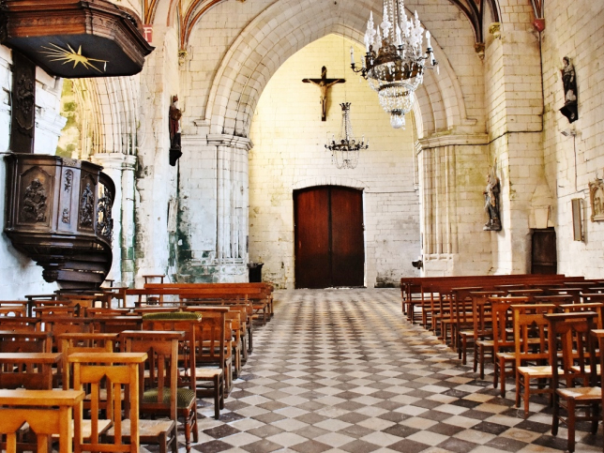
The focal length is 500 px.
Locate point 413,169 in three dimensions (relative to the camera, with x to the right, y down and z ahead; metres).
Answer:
(3.88, -2.00, 17.55)

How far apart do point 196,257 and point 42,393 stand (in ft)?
37.0

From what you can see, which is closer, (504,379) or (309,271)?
(504,379)

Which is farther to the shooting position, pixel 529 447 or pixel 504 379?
pixel 504 379

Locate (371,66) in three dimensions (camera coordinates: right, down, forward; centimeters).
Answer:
(115, -264, 827)

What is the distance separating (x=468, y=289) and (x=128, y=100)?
7.66m

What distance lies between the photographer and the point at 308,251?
59.3ft

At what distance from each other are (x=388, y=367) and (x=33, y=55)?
220 inches

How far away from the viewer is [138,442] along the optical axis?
2.14 meters

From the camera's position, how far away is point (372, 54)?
325 inches

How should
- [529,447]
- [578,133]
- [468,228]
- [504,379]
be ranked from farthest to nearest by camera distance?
[468,228] → [578,133] → [504,379] → [529,447]

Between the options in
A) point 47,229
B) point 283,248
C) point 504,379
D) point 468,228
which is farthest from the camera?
point 283,248

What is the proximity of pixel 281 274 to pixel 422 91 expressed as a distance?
25.5 feet

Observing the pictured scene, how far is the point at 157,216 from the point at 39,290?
4515mm

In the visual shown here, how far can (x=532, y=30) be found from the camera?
448 inches

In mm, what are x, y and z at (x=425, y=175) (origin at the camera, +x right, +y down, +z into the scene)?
(3278, -1346, 13367)

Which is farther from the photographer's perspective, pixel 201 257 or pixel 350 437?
pixel 201 257

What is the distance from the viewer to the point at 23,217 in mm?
5641

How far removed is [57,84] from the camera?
6949mm

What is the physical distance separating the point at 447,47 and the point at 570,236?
6.01 metres

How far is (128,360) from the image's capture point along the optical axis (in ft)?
6.97

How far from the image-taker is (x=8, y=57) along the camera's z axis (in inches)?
232

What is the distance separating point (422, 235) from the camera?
13.7 meters
